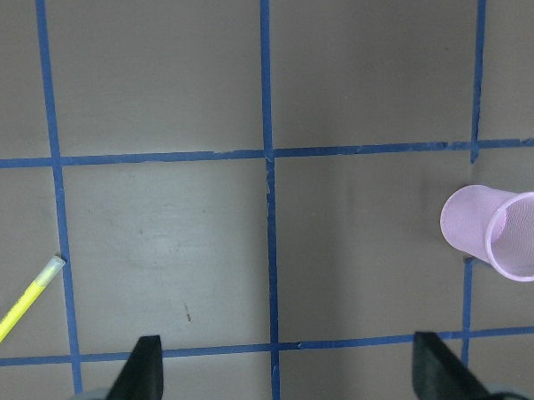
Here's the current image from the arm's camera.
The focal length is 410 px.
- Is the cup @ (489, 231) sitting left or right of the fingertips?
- Right
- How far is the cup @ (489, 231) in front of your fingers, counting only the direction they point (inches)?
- 9.1 inches
